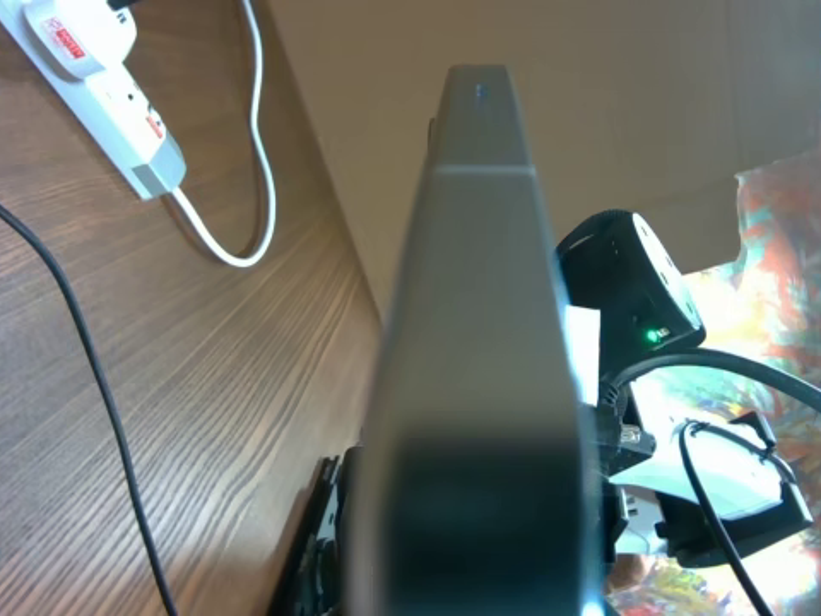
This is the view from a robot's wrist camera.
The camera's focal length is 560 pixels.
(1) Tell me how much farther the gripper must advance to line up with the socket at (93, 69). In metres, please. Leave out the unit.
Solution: 0.324
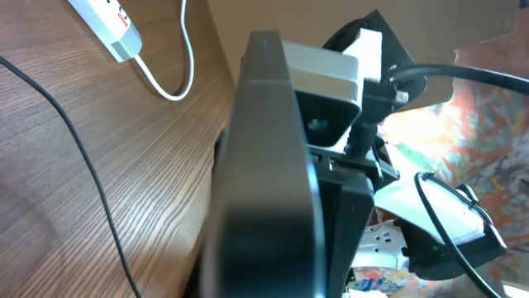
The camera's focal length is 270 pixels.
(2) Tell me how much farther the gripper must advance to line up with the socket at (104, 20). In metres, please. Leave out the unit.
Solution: 0.310
